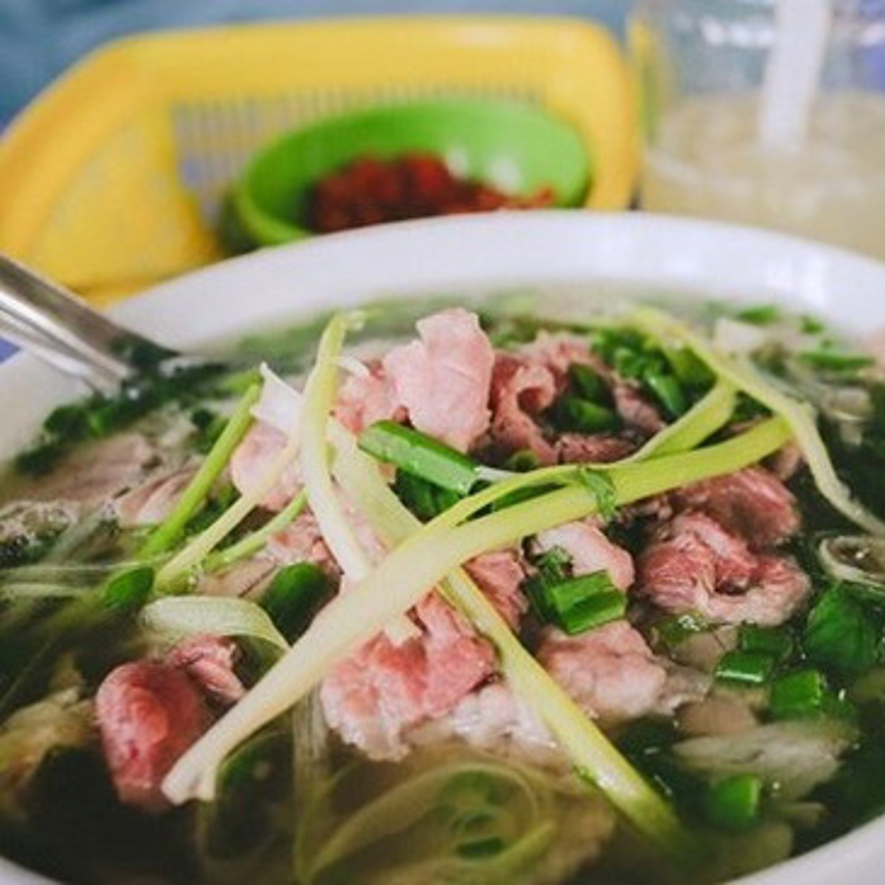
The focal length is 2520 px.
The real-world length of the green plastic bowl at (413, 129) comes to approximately 4 inches.
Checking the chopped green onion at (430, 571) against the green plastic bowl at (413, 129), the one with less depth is the chopped green onion.
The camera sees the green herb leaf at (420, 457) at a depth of 17 inches.
